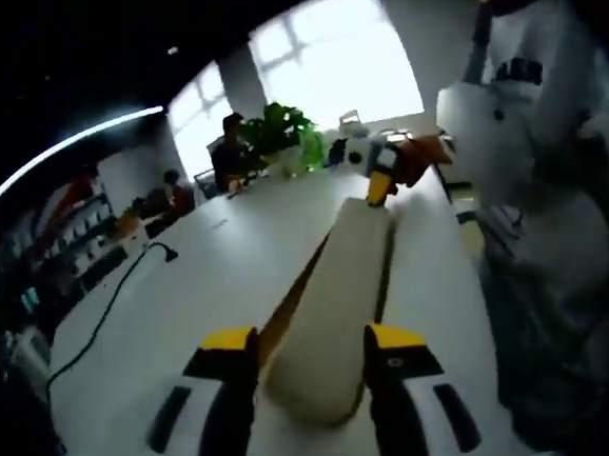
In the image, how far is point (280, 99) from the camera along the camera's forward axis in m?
2.50

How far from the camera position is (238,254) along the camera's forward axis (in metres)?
0.37

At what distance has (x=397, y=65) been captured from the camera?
5.645 feet

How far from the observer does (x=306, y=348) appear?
141mm

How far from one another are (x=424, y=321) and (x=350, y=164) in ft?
0.97

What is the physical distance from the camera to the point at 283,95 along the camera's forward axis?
8.055 feet

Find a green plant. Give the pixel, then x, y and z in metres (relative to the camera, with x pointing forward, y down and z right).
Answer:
(280, 139), at (0.960, -0.408, -0.112)

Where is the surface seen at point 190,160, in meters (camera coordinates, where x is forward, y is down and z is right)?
(3.702, -1.297, -2.205)

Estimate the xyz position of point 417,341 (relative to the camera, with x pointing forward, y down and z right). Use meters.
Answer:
(0.081, 0.052, 0.051)

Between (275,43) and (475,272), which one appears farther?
(275,43)

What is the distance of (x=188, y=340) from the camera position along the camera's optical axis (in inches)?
7.93

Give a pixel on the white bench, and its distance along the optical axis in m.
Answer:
(201, 297), 0.279 m

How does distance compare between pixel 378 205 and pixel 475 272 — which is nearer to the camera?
pixel 475 272

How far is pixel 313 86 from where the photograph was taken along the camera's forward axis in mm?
2251

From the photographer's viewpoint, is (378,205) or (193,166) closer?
(378,205)

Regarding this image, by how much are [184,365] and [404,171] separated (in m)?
0.41

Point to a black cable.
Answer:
(106, 308)

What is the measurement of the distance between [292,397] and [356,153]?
0.35m

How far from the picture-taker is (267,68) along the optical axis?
233.1 centimetres

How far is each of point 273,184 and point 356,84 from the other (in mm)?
1945
